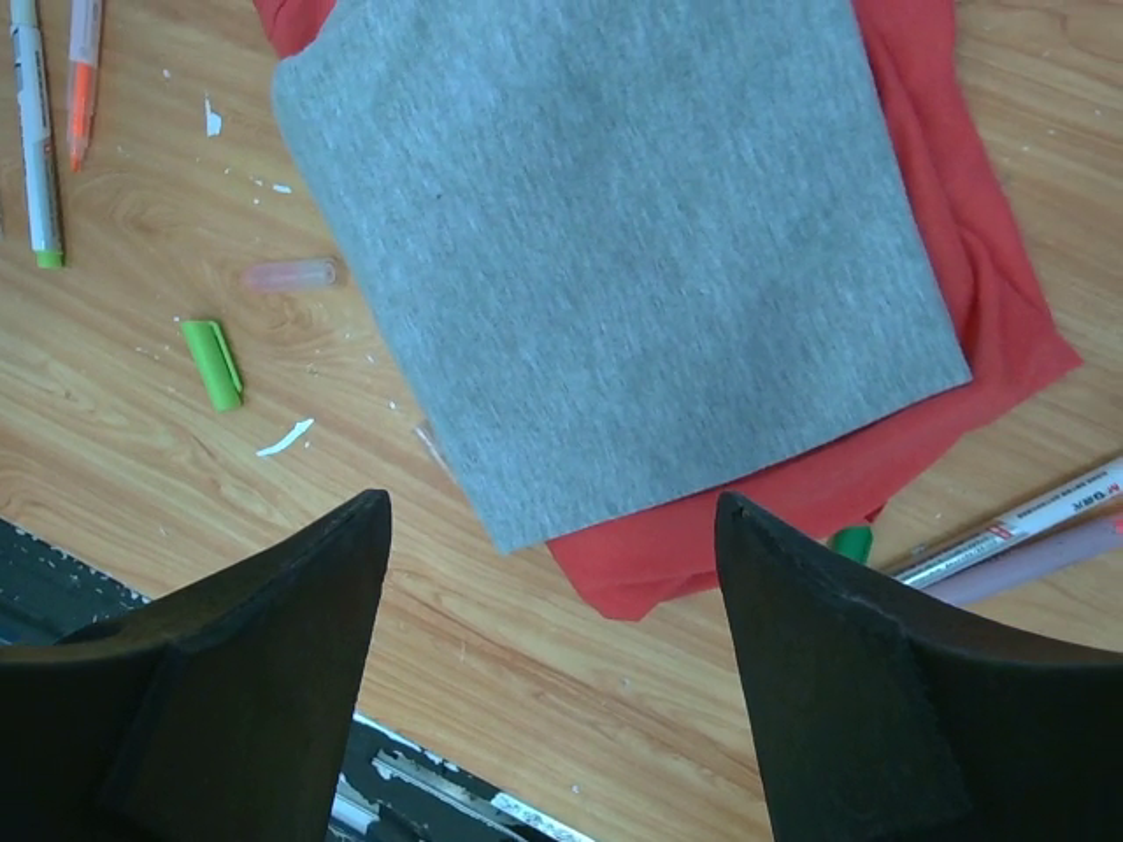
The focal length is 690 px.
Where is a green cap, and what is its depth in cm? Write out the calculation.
Location: (204, 337)
Endpoints: (198, 322), (233, 408)
Span in the image = √((233 - 198)² + (408 - 322)²) = 93 px
Real span ≈ 3.9 cm
Distance = focal length × real span / span in the image = 690 × 3.9 / 93 = 28.9 cm
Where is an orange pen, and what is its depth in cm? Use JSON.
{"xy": [83, 48], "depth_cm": 28.0}
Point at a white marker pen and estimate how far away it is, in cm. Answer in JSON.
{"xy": [44, 220], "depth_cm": 30.0}
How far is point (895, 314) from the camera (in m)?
0.21
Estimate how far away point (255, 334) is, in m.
0.30
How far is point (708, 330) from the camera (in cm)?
21.9
